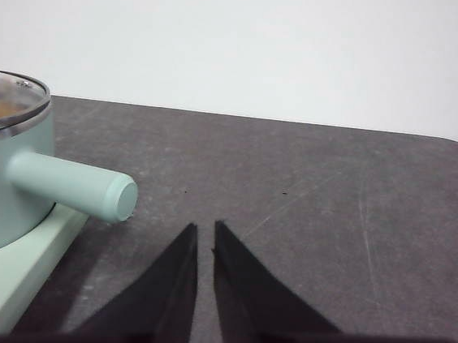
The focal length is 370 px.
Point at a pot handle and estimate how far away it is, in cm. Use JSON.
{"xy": [103, 193], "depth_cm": 21.7}
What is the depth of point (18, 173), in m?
0.24
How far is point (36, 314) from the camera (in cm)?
27.5
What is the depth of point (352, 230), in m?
0.41
